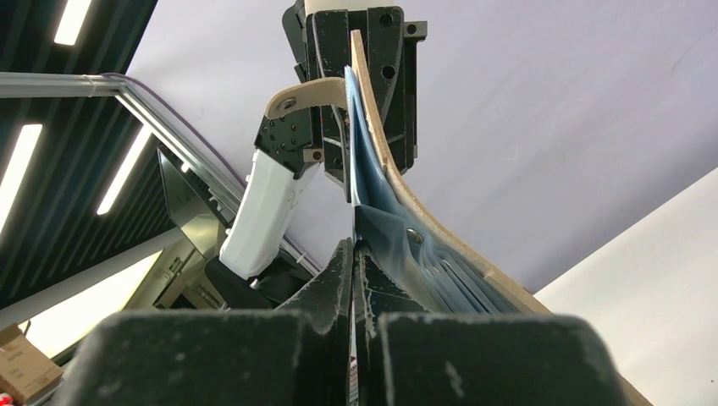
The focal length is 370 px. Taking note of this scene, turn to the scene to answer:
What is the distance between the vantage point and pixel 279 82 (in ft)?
2.336

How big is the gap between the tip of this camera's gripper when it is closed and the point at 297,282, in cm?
34.7

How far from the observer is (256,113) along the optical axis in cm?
75.1

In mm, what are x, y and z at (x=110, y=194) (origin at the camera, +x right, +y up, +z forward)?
(-2338, 98, 3442)

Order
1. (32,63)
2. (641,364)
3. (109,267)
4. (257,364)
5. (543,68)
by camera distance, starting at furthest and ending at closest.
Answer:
(109,267), (32,63), (543,68), (641,364), (257,364)

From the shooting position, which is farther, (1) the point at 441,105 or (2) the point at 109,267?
(2) the point at 109,267

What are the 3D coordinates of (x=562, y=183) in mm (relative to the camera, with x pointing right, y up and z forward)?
(356, 36, 631)

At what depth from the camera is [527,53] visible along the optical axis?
58.8 cm

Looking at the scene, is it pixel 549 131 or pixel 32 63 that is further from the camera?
pixel 32 63

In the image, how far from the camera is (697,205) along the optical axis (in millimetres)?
504

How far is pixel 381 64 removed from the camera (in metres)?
0.216

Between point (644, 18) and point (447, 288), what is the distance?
642 mm

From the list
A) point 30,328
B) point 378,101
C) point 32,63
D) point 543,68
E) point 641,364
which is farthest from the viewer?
point 30,328

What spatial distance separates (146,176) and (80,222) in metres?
0.721

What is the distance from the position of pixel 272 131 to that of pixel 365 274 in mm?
277

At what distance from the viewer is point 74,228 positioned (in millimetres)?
3417

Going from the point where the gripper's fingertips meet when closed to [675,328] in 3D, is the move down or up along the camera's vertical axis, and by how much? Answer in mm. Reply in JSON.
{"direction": "down", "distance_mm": 119}

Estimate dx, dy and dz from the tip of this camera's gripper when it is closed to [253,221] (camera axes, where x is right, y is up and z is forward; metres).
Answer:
(-0.118, -0.003, 0.274)

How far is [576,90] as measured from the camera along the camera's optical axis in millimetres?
584

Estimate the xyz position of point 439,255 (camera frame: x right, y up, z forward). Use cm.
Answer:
(2.7, -1.7, 12.0)

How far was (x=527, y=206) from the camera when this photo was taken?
0.660 m

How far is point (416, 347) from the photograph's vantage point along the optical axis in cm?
3.2

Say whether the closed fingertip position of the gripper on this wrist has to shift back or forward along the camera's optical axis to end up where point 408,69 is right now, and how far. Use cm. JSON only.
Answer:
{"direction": "forward", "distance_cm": 9.7}

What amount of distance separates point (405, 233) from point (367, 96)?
2.10 inches

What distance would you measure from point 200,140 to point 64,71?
200.5 centimetres

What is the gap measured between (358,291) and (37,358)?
3.998 m

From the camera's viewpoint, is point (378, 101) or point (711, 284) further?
point (711, 284)
